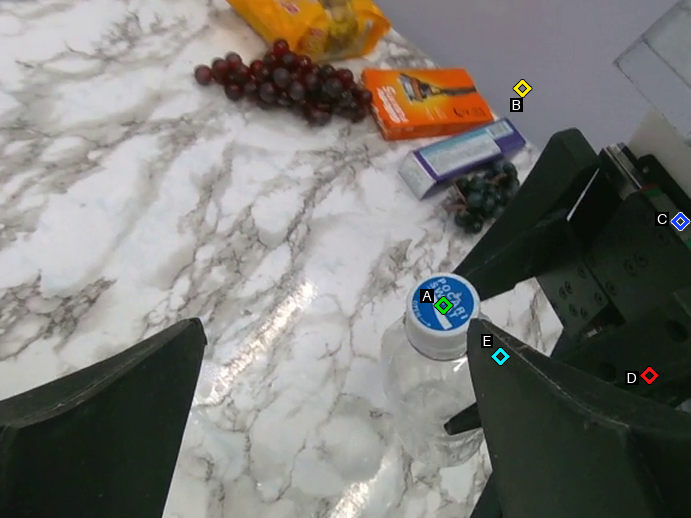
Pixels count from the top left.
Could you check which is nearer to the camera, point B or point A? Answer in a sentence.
Between point A and point B, the nearer to the camera turns out to be point A.

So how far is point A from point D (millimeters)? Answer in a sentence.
A string stretched from point A to point D would measure 76 millimetres.

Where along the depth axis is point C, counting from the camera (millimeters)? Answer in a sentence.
In this image, the depth of point C is roughly 160 millimetres.

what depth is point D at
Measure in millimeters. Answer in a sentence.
The z-distance from the camera to point D is 161 millimetres.

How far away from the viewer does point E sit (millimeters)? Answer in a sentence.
By my estimate, point E is 116 millimetres from the camera.

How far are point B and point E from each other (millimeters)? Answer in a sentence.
Between point B and point E, the distance is 696 millimetres.

